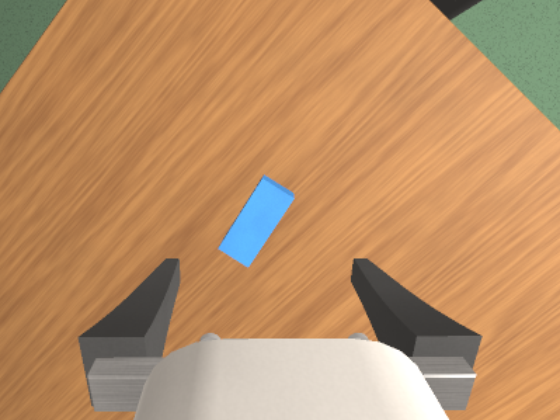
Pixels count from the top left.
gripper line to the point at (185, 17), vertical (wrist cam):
0.105 metres up
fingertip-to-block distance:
0.070 metres
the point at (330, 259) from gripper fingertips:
0.099 metres
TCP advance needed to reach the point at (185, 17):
0.110 metres
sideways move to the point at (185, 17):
0.044 metres to the left
